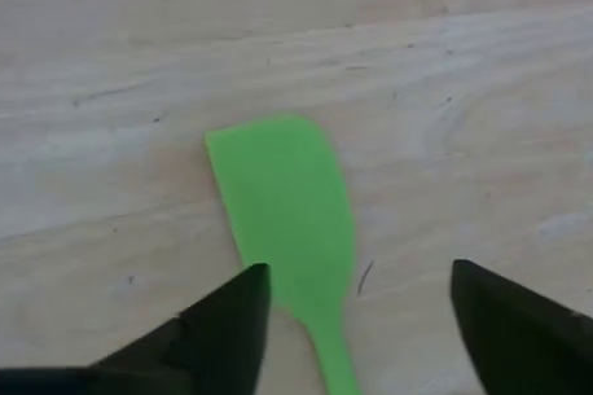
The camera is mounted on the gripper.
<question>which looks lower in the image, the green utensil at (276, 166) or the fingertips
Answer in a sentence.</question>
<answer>In the image, the fingertips appear lower than the green utensil at (276, 166).</answer>
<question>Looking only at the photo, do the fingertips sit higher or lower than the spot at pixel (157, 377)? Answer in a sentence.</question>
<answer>In the photo, the fingertips appear higher than the spot at pixel (157, 377).</answer>
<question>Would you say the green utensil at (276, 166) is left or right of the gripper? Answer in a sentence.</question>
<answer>In the photo, the green utensil at (276, 166) is found to the left of the gripper.</answer>
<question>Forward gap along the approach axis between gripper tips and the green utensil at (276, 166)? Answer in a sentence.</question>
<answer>Only counting the approach direction, the green utensil at (276, 166) is forward of the fingertip plane by 2.5 cm.</answer>
